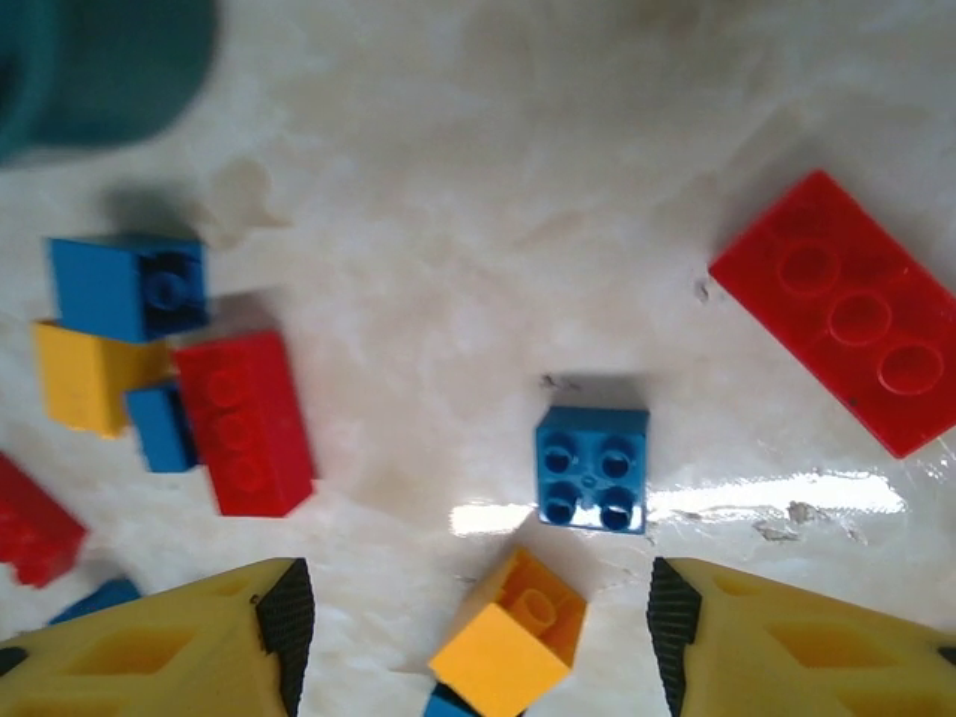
To fit around the small blue plastic brick seen at (589, 448), the fingers should spread 30 mm.
Judging from the image, the blue lego seen at (157, 414) is about 31 mm long.
The distance from the chunky yellow-orange plastic brick seen at (510, 649) to the red lego seen at (841, 295) is 134 mm.
Taking depth into account, the blue lego seen at (157, 414) and the small blue plastic brick seen at (589, 448) are 147 mm apart.
In the depth comparison of the chunky yellow-orange plastic brick seen at (510, 649) and the red lego seen at (841, 295), the closer one is the red lego.
